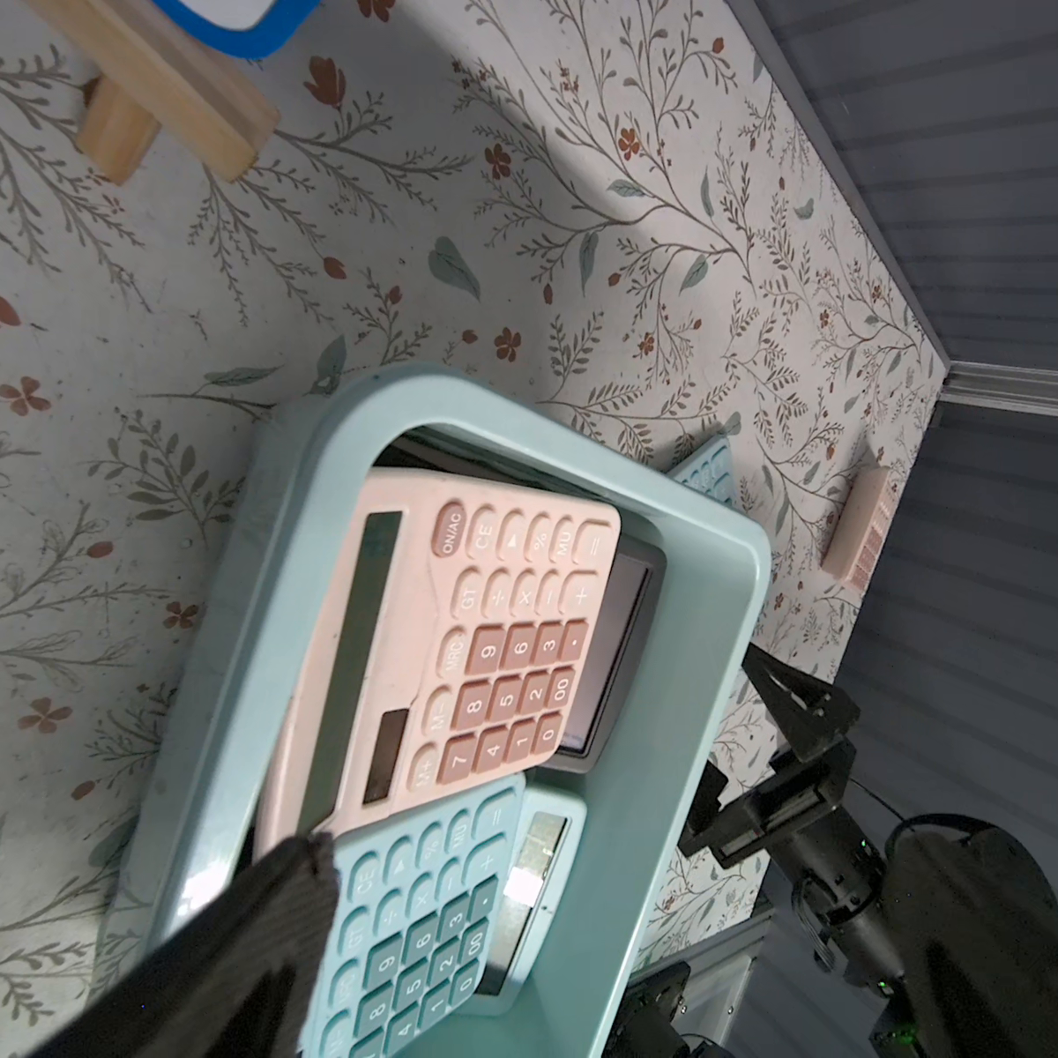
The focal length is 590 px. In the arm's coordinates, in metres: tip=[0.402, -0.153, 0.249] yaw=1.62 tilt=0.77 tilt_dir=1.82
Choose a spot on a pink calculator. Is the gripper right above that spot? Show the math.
Pink calculator: pixel (473, 570)
Going straight down, the gripper lands at: (346, 627)
Gap right in the image ≈ 0.048 m
Gap up in the image ≈ -0.001 m
Image right, in the arm's axes = (cos(yaw), sin(yaw)) = (cos(1.62), sin(1.62)) = (-0.049, 0.999)
Image up, in the arm's axes = (-sin(yaw), cos(yaw)) = (-0.999, -0.049)
Move = gap right × image right + gap up × image up = 0.048 × (-0.049, 0.999) + (-0.001) × (-0.999, -0.049) = (-0.001, 0.048) m
Target = tip + move = (0.402, -0.153) + (-0.001, 0.048) = (0.401, -0.105) m
Length of the move = √((-0.001)² + 0.048²) = 0.048 m
Lined up (within 0.02 m)? 0.048 ≥ 0.02, so no
